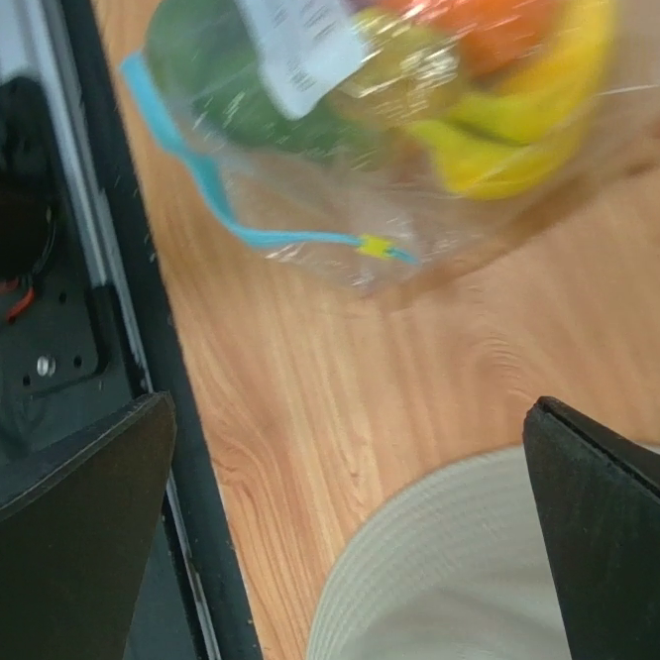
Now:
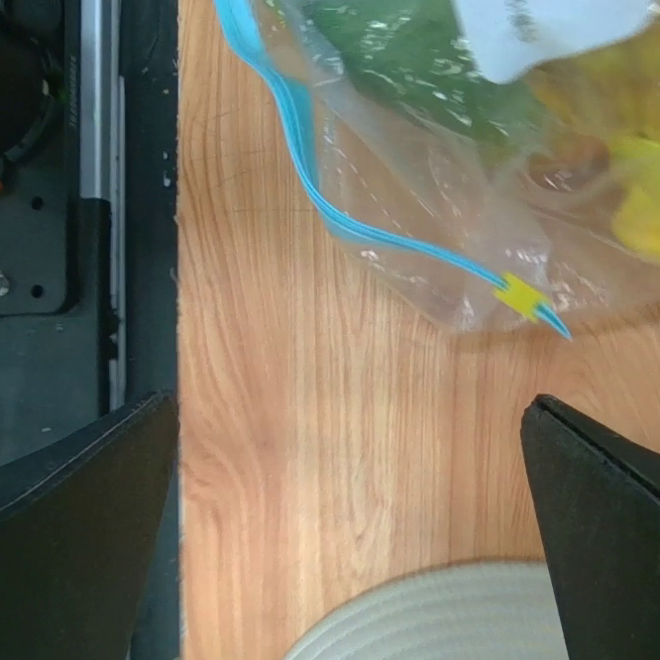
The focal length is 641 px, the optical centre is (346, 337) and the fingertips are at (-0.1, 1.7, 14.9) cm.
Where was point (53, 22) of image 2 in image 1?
[42, 166]
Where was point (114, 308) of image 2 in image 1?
[137, 362]
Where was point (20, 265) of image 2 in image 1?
[61, 346]
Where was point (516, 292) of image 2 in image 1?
[372, 245]
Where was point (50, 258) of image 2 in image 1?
[80, 334]
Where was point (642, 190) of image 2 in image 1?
[439, 154]
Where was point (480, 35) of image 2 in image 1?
[284, 91]
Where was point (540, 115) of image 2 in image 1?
[342, 127]
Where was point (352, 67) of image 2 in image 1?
[229, 134]
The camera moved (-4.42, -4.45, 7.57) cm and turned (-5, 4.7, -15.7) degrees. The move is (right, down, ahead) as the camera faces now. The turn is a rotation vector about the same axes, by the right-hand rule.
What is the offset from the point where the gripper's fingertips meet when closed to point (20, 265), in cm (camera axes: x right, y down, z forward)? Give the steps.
Same point in image 1: (61, 346)
Lens distortion: small
Without the rotation = (61, 346) rotated by (5, -4.7, 15.7) degrees = (10, 201)
Shift in y = 201 - 265 = -64 px
Pixels from centre = 201 - 337 = -136 px
Depth = (focal length × move down - pixels from centre × move ahead) / shift = (641 × (-4.45) - (-136) × 7.57) / (-64) = (-2852.45 - (-1029.52)) / (-64) = -1822.93 / (-64) = 28.5 cm
Right of the camera ≈ -14.7 cm
Down from the camera ≈ -3.3 cm
From the fingertips = (right, down, depth) - fingertips = (-14.7, -3.3, 28.5) - (-0.1, 1.7, 14.9) = (-14.6, -5.0, 13.6) cm
Would the fingertips close on that exact spot? no
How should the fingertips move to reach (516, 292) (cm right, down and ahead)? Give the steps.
Same point in image 1: (372, 245)
Lens distortion: small
Without the rotation = (372, 245) rotated by (5, -4.7, 15.7) degrees = (352, 191)
Shift in x = 352 - 516 = -164 px
Pixels from centre = 352 - 346 = 6 px
Depth = (focal length × move right - pixels from centre × move ahead) / shift = (641 × (-4.42) - 6 × 7.57) / (-164) = (-2833.22 - 45.42) / (-164) = -2878.64 / (-164) = 17.6 cm
Right of the camera = (x - centre x) × depth / focal length = (516 - 346) × 17.6 / 641 = 4.7 cm
Down from the camera = (y - centre y) × depth / focal length = (292 - 337) × 17.6 / 641 = -1.2 cm
From the fingertips = (right, down, depth) - fingertips = (4.7, -1.2, 17.6) - (-0.1, 1.7, 14.9) = (4.8, -2.9, 2.7) cm
Would the fingertips close on that exact spot? no
